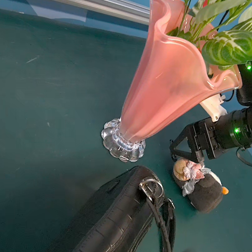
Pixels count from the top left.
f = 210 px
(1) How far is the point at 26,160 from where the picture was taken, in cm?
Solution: 30.4
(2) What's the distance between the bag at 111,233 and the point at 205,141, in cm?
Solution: 22.1
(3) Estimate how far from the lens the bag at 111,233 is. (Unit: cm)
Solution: 18.0
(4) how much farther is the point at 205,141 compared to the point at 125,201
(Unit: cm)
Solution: 13.2
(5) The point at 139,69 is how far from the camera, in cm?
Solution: 28.1
